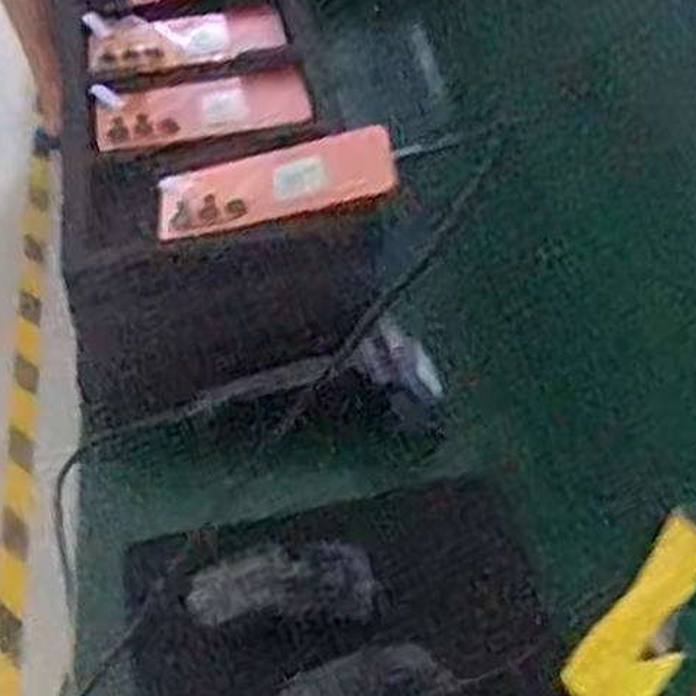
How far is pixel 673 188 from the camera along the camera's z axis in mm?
769

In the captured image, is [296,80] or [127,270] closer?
[127,270]

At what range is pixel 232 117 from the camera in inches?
35.66

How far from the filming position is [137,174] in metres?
0.873

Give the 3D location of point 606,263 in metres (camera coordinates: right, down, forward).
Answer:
(0.169, -0.056, 0.769)

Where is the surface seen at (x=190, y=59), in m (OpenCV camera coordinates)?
(-0.138, -0.253, 1.006)

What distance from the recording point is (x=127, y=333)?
820mm

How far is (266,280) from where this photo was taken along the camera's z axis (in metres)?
0.807

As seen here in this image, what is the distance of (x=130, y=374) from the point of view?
2.685ft

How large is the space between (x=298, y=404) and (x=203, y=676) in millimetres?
201

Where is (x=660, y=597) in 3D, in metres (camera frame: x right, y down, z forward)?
(0.107, 0.086, 0.407)

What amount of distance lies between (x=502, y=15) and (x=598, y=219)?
43.2 cm

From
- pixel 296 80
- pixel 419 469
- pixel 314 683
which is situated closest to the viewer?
pixel 314 683

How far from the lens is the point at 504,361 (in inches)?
30.61

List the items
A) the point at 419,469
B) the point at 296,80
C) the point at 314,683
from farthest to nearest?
the point at 296,80 > the point at 419,469 > the point at 314,683

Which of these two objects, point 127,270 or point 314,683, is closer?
point 314,683

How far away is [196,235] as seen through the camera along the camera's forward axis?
0.811 metres

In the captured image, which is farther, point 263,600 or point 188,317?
point 188,317

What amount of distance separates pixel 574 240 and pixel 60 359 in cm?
122.0

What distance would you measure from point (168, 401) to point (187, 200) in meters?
0.147

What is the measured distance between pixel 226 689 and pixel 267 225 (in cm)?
31.6

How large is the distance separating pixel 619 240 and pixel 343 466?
23.5 cm

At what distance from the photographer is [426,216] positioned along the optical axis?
0.801 m
